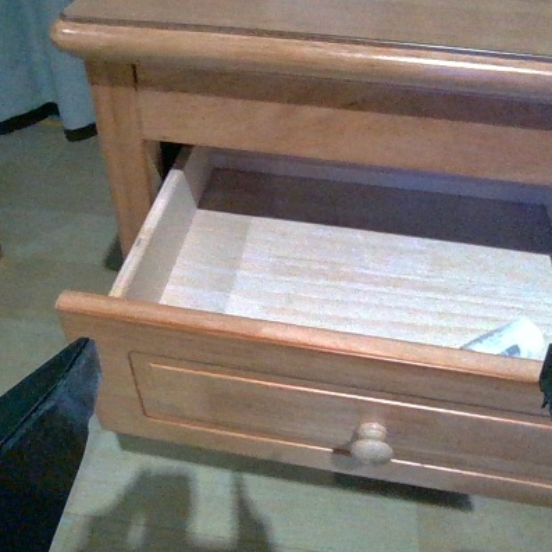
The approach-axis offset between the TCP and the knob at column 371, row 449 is 14.6 centimeters.
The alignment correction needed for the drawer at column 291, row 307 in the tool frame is 1.1 centimeters right and 20.9 centimeters down.
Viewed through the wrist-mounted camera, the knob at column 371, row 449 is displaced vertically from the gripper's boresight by 19.9 centimeters down.
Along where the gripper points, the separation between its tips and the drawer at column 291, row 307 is 30.1 centimeters.
